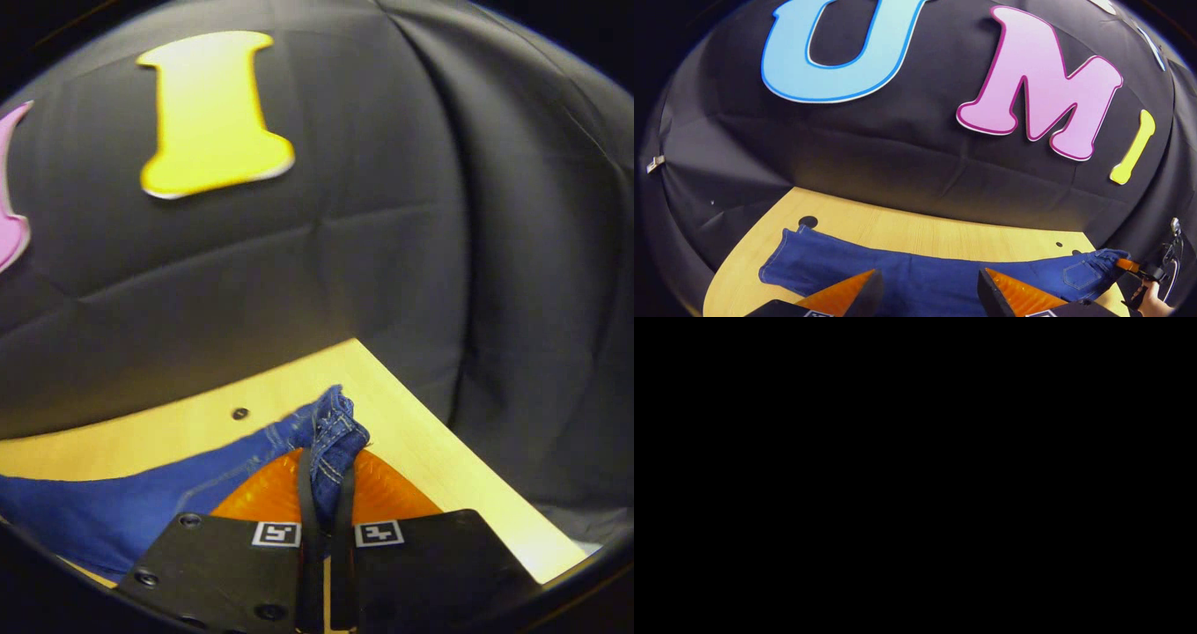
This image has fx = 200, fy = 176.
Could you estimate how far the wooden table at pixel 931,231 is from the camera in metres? ~0.480 m
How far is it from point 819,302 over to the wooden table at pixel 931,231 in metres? ~0.433 m
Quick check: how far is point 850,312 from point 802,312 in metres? ~0.029 m
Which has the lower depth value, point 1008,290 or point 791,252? point 1008,290
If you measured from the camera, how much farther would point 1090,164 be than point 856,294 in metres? ~0.231 m
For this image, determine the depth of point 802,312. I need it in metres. ~0.057 m
